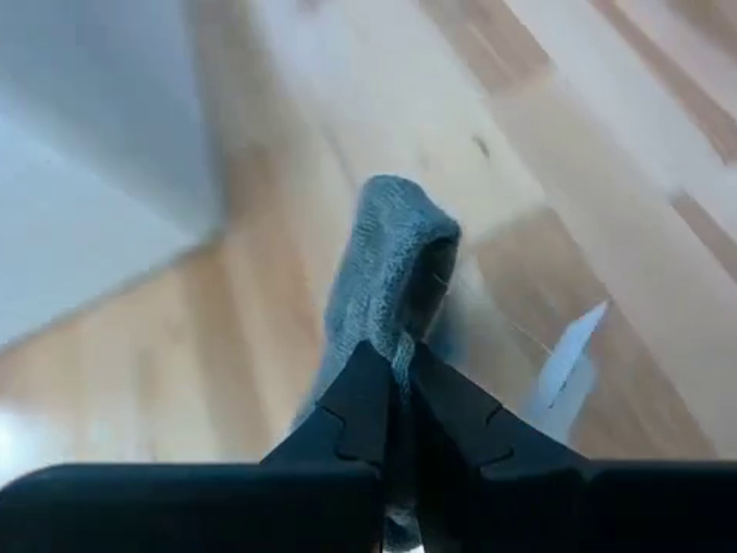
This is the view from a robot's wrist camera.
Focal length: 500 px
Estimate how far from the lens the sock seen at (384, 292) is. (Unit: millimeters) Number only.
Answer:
107
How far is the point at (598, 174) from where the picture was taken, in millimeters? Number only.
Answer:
242
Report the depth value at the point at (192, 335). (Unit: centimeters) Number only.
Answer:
29.6
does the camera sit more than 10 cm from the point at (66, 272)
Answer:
yes
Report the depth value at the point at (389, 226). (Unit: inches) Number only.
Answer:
4.7
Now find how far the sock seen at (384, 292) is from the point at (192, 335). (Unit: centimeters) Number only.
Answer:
22.1
